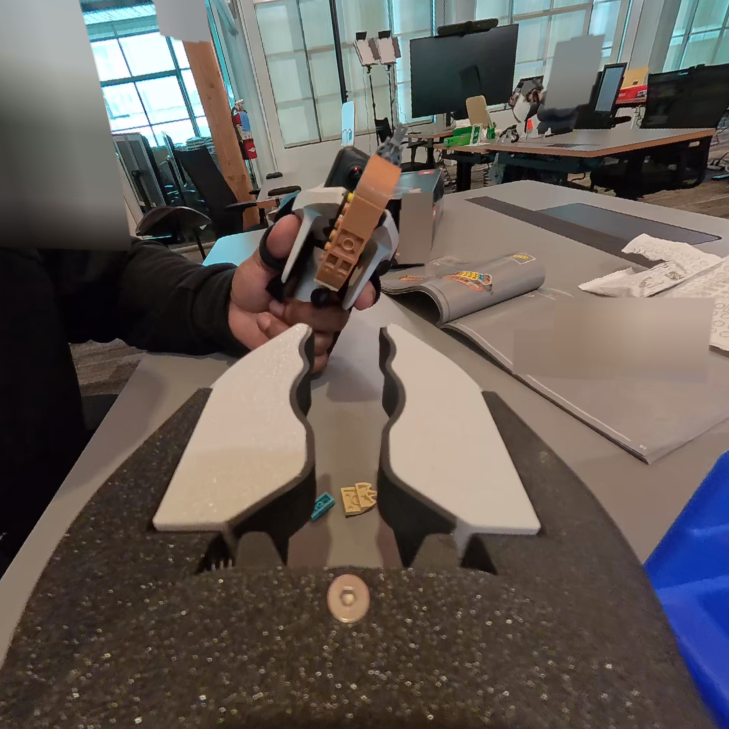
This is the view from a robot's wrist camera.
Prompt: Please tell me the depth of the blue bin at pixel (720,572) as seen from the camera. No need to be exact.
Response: Approximately 11 centimeters

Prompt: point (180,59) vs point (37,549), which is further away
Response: Point (180,59)

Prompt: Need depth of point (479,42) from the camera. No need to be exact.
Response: Approximately 437 centimeters

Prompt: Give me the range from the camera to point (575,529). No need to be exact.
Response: Approximately 7 centimeters

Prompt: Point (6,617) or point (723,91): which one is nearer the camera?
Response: Point (6,617)

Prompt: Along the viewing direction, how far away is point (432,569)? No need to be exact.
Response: Approximately 6 centimeters

